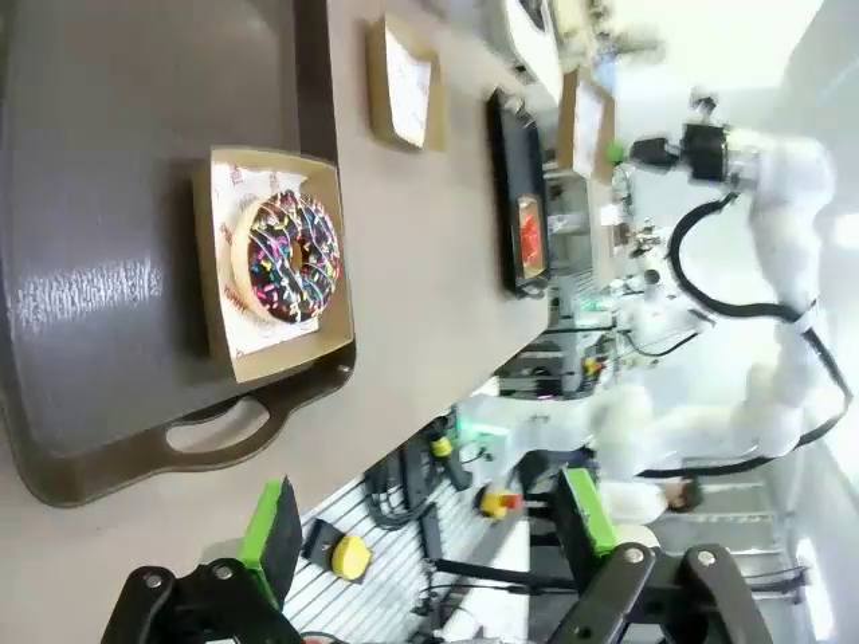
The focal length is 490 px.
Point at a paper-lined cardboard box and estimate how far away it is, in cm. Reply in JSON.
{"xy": [404, 67], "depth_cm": 53.8}
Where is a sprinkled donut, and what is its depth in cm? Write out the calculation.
Pixel: (285, 285)
Endpoints: (272, 196), (300, 321)
Size in pixels = sqrt((300 - 272)^2 + (321 - 196)^2) = 128 px
True size ≈ 8.9 cm
Depth = focal length * true size / size in pixels = 490 * 8.9 / 128 = 34.1 cm
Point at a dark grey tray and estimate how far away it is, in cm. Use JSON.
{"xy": [124, 90], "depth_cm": 23.1}
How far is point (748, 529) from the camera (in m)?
3.377
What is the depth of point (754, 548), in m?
3.153
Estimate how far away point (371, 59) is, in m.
0.467
